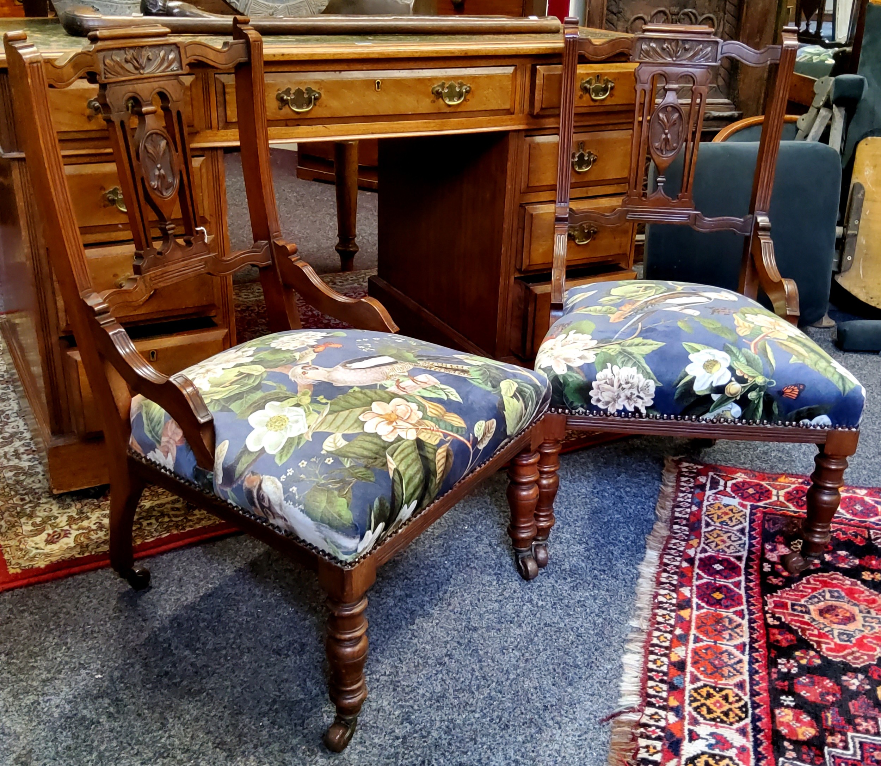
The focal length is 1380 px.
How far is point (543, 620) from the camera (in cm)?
210.6
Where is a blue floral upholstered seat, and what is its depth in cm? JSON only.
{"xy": [342, 428], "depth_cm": 179.0}
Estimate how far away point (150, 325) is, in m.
2.352
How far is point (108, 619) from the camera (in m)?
2.092
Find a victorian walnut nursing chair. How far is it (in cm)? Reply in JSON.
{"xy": [284, 390], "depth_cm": 185.8}
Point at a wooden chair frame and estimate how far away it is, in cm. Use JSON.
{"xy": [663, 208], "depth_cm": 237.4}
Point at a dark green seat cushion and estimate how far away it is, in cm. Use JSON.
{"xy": [788, 220], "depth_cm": 296.3}
